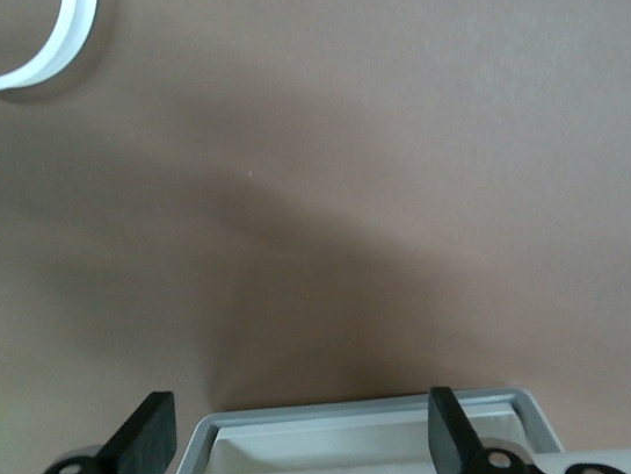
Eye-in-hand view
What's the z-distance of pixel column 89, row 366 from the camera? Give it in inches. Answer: 15.8
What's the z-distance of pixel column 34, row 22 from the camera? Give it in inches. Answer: 11.6
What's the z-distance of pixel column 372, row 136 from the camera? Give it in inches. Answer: 12.1
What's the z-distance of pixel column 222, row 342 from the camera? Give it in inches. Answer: 15.0
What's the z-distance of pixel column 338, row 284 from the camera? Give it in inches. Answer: 13.9
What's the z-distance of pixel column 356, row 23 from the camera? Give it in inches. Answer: 11.1
